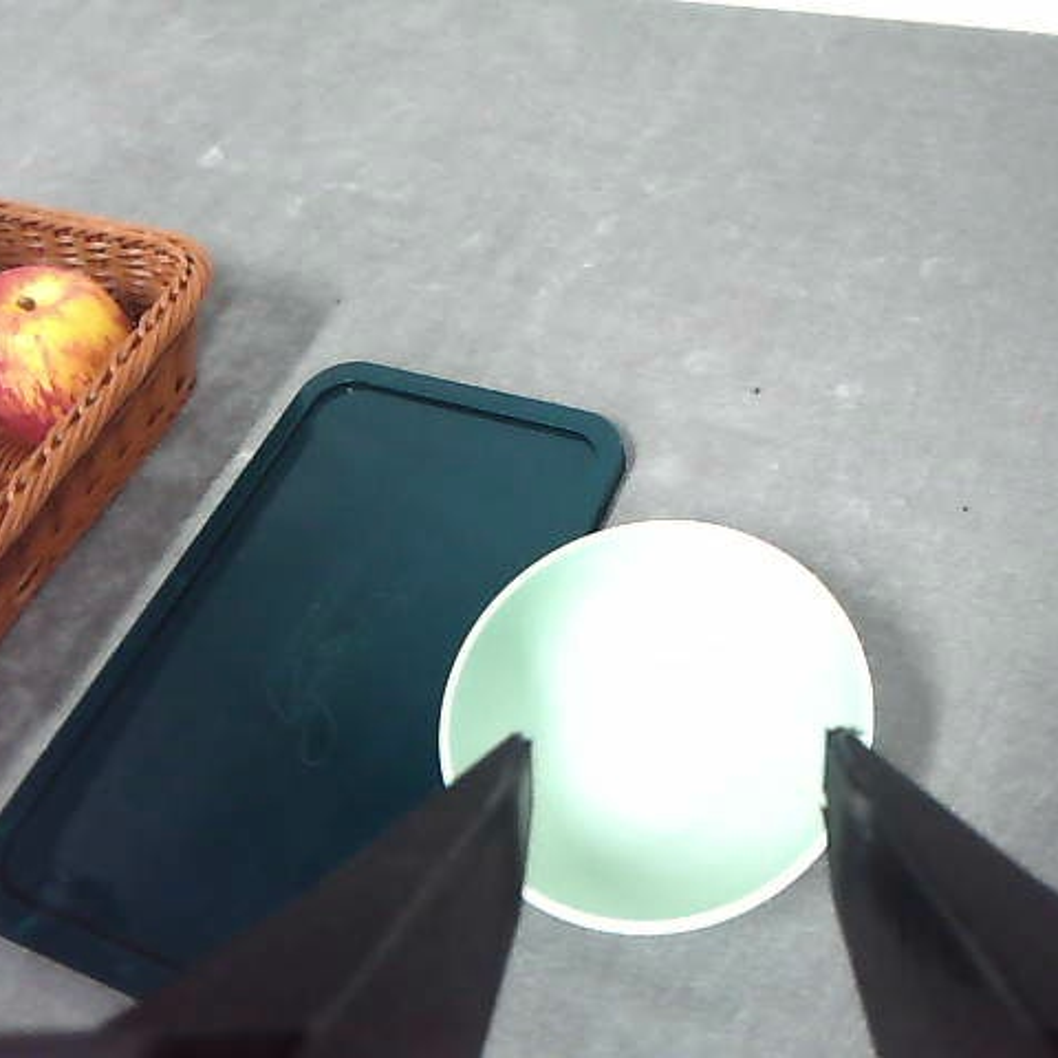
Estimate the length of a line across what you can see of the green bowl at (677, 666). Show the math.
Real size ≈ 13.5 cm
Edges: (547, 555), (778, 889)
Size in the image = √((778 - 547)² + (889 - 555)²) = 406 px
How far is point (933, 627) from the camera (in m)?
0.38
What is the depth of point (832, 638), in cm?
33.9
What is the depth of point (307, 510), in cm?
43.5
